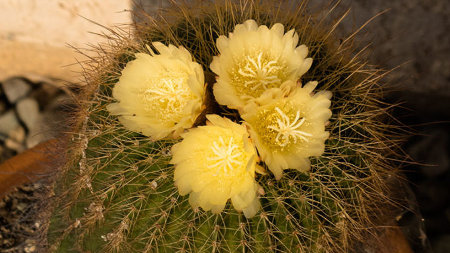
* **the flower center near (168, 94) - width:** 0.8 inches
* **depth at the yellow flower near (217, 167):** 16.2 inches
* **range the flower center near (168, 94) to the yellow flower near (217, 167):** 1.7 inches
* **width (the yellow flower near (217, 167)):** 1.8 inches
